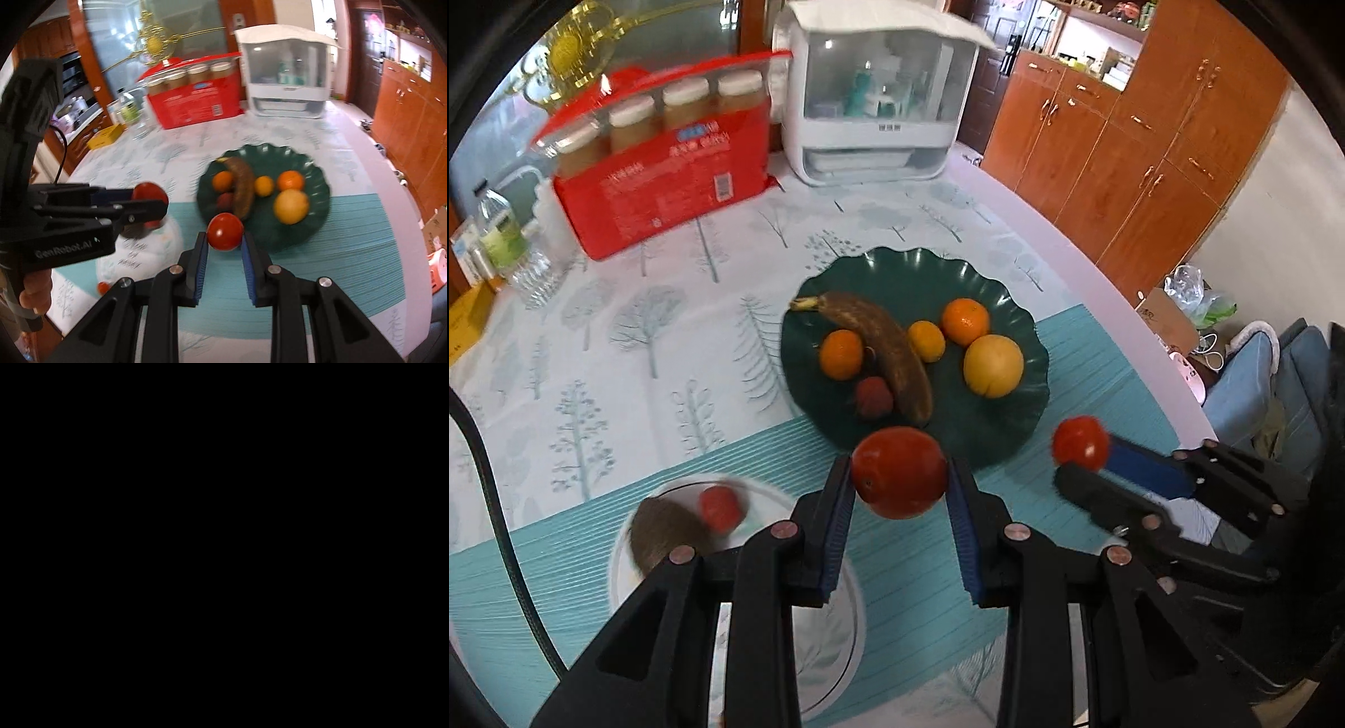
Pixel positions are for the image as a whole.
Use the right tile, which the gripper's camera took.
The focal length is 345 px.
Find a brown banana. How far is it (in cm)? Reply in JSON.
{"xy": [881, 350], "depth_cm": 26.5}
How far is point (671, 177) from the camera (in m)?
0.291
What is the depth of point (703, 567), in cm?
6.5
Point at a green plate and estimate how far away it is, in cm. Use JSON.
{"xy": [1015, 414], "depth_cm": 27.9}
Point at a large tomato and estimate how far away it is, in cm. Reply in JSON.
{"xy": [899, 471], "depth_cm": 10.4}
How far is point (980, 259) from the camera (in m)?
0.406
